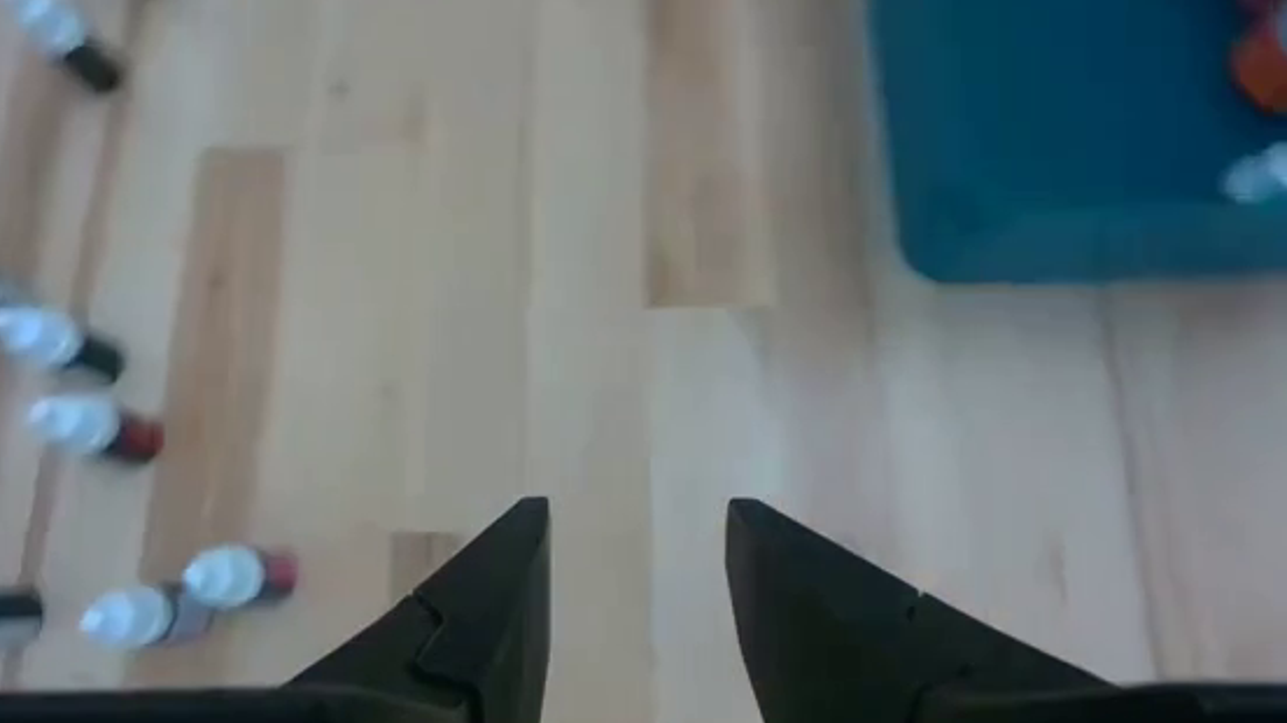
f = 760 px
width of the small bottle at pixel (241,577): 1.8 cm
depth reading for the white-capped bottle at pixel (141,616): 22.1 cm
